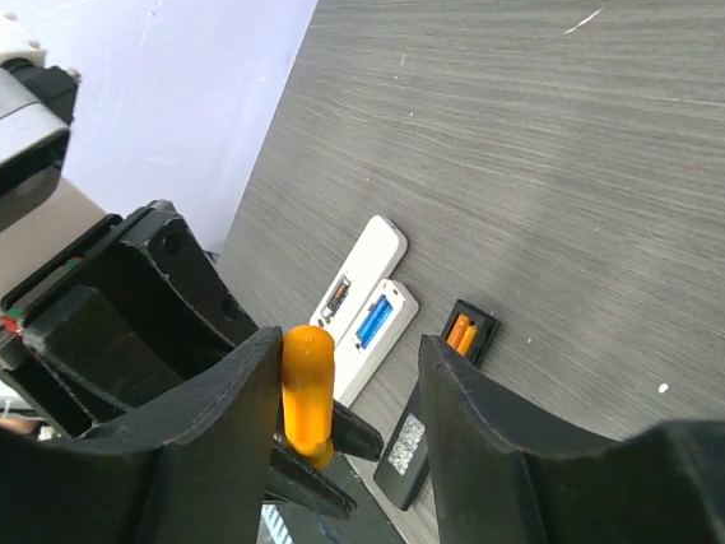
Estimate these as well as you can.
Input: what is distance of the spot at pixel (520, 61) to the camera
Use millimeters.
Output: 367 mm
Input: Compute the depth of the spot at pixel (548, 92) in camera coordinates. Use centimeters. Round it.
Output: 34 cm
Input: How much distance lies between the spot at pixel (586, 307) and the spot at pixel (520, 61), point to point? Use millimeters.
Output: 192 mm
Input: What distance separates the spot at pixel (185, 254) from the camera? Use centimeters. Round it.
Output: 18 cm
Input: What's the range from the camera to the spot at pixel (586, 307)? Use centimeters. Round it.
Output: 29 cm
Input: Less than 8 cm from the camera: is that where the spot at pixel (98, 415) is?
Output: nope
